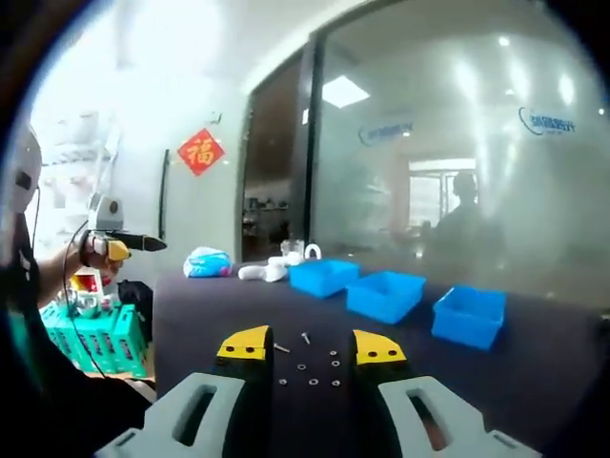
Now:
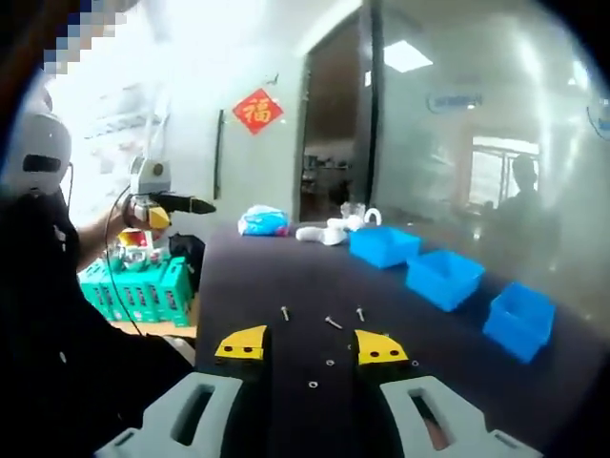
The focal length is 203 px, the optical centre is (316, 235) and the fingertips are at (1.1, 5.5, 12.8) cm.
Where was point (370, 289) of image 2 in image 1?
[313, 316]
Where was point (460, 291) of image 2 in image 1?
[404, 303]
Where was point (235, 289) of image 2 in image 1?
[185, 326]
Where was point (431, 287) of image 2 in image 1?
[372, 306]
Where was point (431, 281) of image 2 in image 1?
[371, 300]
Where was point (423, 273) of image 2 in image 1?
[363, 294]
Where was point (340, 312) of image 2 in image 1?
[287, 338]
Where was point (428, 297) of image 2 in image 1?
[370, 315]
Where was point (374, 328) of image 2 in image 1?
[320, 349]
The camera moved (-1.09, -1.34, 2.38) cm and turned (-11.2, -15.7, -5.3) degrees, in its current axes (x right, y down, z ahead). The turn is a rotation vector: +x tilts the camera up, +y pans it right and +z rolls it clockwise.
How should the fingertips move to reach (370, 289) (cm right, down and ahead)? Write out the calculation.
Same point in image 1: (313, 316)
Lens distortion: too large to triangulate
Depth by eye ≈ 33.2 cm
Right of the camera ≈ 9.3 cm
Down from the camera ≈ 9.3 cm
Offset = (right, down, depth) - fingertips = (9.3, 9.3, 33.2) - (1.1, 5.5, 12.8) = (8.2, 3.8, 20.4) cm
Between the fingers? no
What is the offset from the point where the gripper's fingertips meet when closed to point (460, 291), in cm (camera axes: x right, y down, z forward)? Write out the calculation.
Same point in image 1: (404, 303)
Lens distortion: too large to triangulate
Depth by eye ≈ 25.6 cm
Right of the camera ≈ 23.2 cm
Down from the camera ≈ 9.0 cm
Offset = (right, down, depth) - fingertips = (23.2, 9.0, 25.6) - (1.1, 5.5, 12.8) = (22.1, 3.5, 12.8) cm
Between the fingers? no
